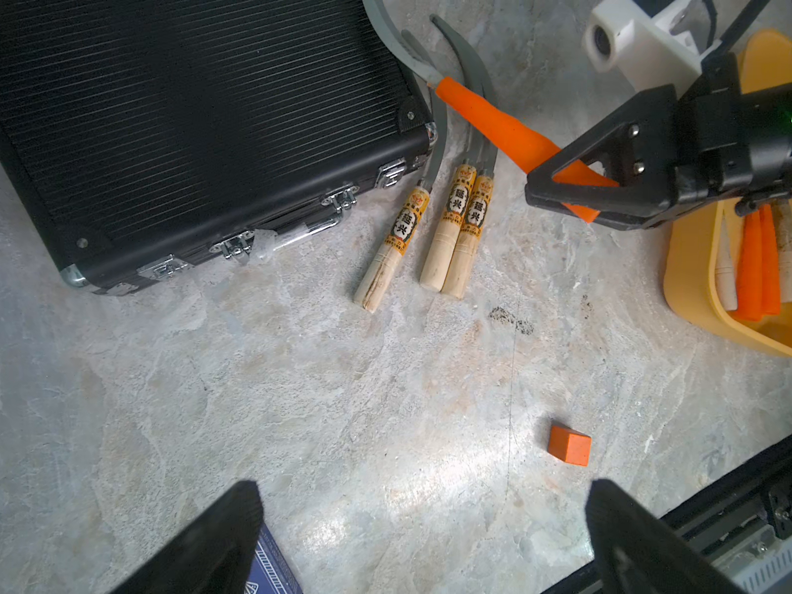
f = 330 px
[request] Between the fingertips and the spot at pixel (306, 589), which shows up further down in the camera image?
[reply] the spot at pixel (306, 589)
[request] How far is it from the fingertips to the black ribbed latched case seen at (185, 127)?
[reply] 11.2 in
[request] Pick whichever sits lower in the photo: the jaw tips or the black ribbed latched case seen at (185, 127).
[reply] the jaw tips
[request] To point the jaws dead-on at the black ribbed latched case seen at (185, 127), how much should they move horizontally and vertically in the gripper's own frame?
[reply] 6.8 in to the left, 3.4 in up
